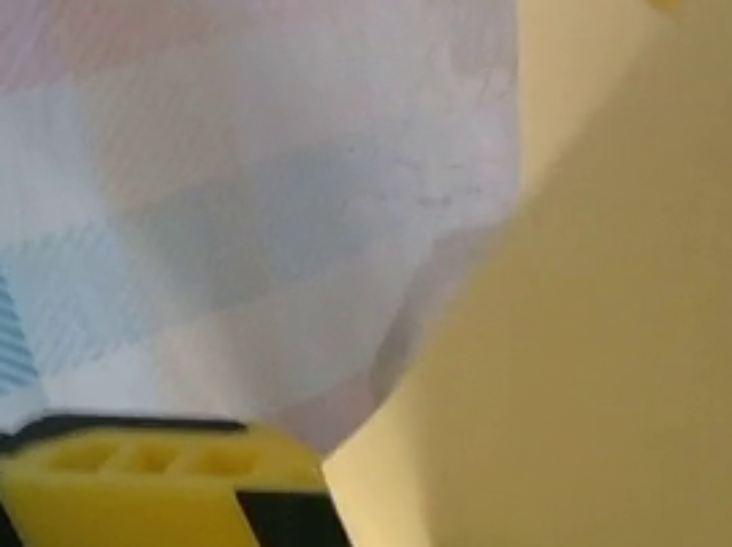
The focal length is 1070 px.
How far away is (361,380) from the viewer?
168 mm

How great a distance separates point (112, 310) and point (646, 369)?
0.955 feet

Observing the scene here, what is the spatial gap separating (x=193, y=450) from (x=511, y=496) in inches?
3.92

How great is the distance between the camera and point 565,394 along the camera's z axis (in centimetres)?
8.2

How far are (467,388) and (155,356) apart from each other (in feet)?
0.746

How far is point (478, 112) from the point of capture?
10.8 cm

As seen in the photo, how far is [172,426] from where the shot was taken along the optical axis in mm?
192

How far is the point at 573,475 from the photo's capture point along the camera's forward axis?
0.270ft

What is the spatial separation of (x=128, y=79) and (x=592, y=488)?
0.573ft

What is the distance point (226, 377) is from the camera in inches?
9.69

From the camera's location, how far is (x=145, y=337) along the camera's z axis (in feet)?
1.023

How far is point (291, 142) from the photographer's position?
159 millimetres

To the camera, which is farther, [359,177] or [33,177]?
[33,177]

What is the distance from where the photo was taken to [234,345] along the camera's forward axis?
0.229 meters

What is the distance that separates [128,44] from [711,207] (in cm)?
17.4

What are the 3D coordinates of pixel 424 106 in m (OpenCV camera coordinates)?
(0.007, -0.019, 0.118)

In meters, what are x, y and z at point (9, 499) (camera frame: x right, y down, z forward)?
(-0.054, 0.035, 0.176)

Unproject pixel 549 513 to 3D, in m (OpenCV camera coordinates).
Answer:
(0.015, 0.019, 0.086)
